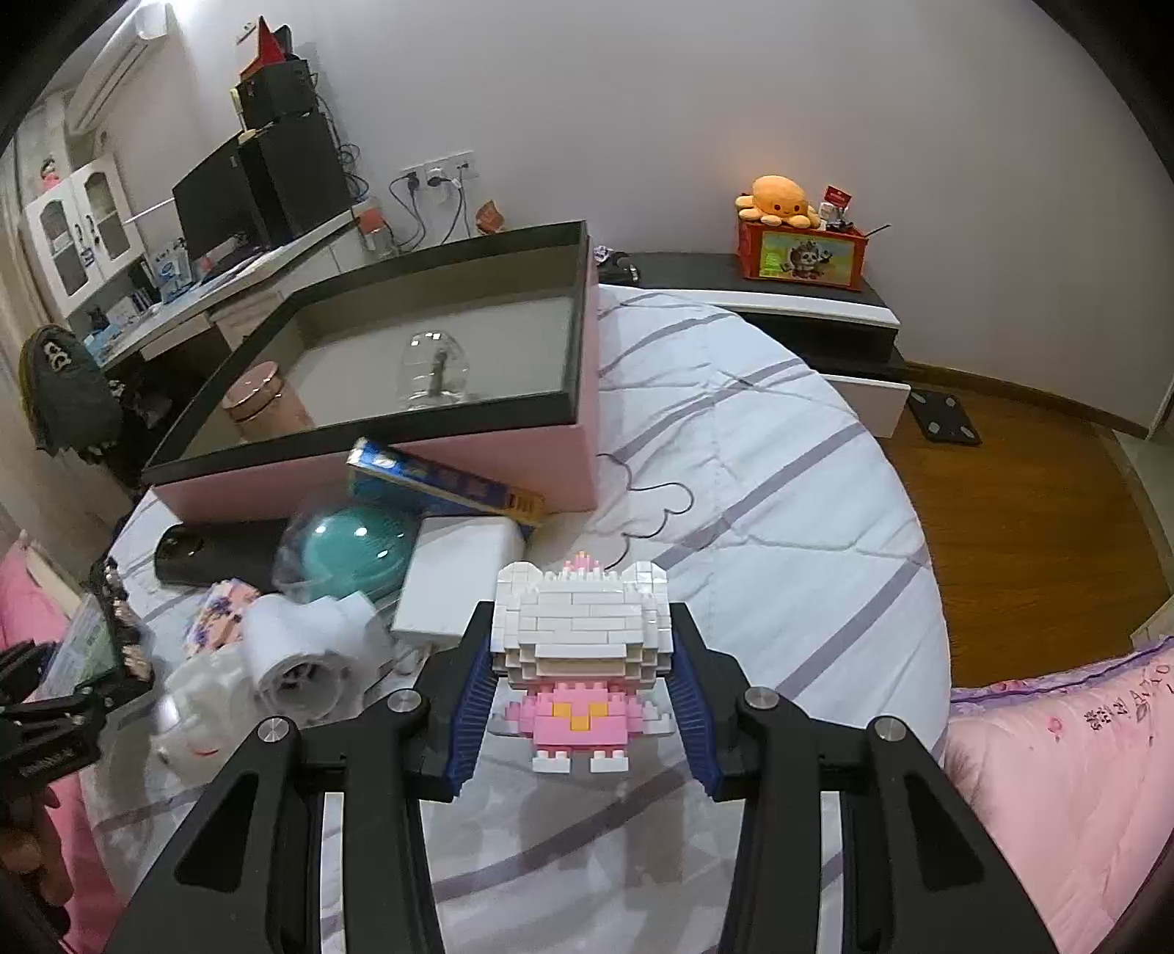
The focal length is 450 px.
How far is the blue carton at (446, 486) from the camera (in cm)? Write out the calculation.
Real size ≈ 2.0 cm
Endpoints: (437, 515), (452, 467)
Apparent size = √((452 − 437)² + (515 − 467)²) = 50 px
Depth = focal length × real size / apparent size = 450 × 2.0 / 50 = 18.0 cm
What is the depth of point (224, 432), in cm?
26.1
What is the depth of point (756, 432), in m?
0.207
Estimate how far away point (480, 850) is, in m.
0.108
